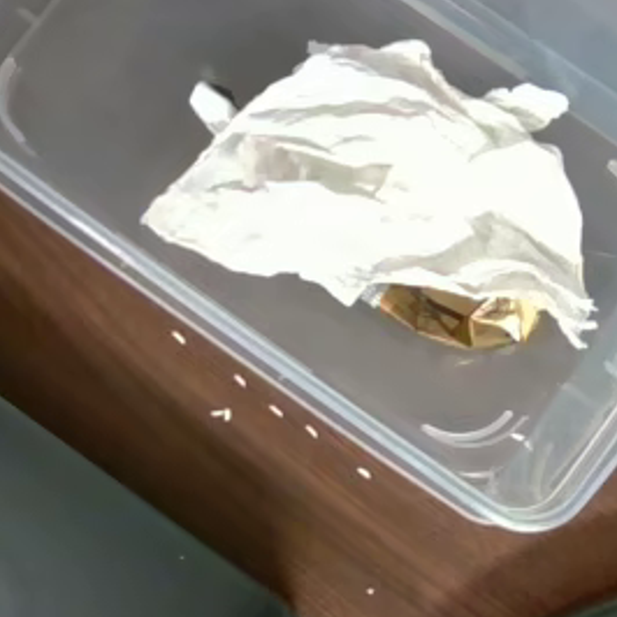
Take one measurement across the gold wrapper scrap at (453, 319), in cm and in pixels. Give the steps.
Real span: about 6.1 cm
Edge pixels: (380, 309), (532, 330)
Span in the image = sqrt((532 - 380)^2 + (330 - 309)^2) = 153 px
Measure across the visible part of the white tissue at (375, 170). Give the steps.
Real span: about 14.8 cm
Edge pixels: (213, 140), (578, 209)
Span in the image = sqrt((578 - 213)^2 + (209 - 140)^2) = 371 px
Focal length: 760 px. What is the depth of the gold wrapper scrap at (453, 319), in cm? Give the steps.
Depth = focal length * real span / span in the image = 760 * 6.1 / 153 = 30.3 cm
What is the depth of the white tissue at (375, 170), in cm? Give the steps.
Depth = focal length * real span / span in the image = 760 * 14.8 / 371 = 30.3 cm
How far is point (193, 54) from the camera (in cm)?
34.7
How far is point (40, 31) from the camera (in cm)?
34.8
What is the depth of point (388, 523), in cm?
32.2
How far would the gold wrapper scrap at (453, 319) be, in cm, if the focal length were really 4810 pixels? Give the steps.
Depth = focal length * real span / span in the image = 4810 * 6.1 / 153 = 191.8 cm
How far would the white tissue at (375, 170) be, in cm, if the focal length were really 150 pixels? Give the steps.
Depth = focal length * real span / span in the image = 150 * 14.8 / 371 = 6.0 cm
